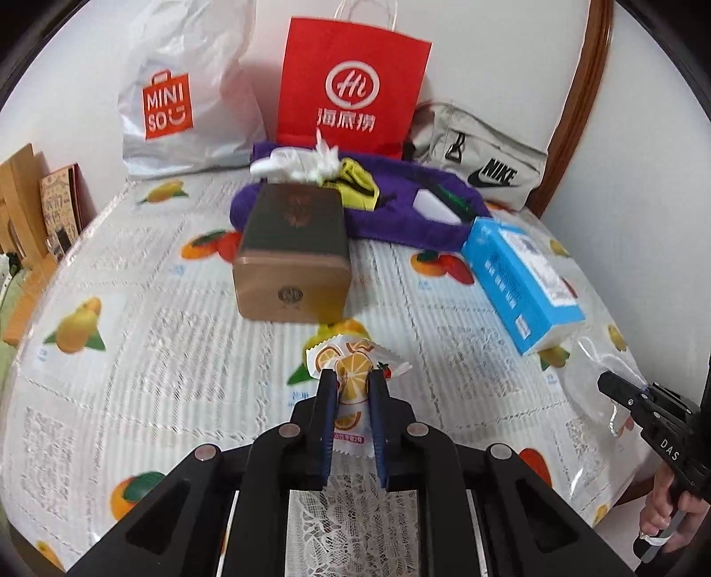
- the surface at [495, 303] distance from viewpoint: 27.2 centimetres.
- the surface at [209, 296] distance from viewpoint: 21.1 centimetres.
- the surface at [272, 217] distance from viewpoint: 19.3 centimetres.
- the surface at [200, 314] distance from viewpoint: 19.7 centimetres.
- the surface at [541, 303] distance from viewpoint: 21.0 centimetres.
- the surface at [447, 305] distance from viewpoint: 26.2 centimetres.
